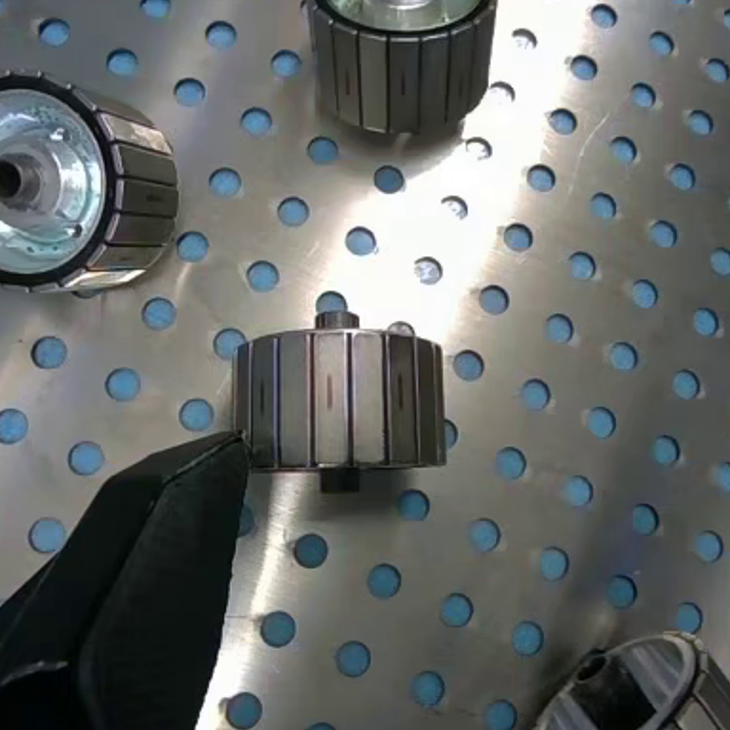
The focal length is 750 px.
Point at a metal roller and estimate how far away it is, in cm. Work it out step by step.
Pixel: (54, 196)
Opposite edges: (53, 80), (53, 289)
Apparent span = 289 − 80 = 209 px
True span ≈ 3.7 cm
Depth = focal length × true span ÷ apparent span = 750 × 3.7 ÷ 209 = 13.3 cm
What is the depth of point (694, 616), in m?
0.151
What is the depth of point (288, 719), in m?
0.137
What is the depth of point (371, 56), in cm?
14.5
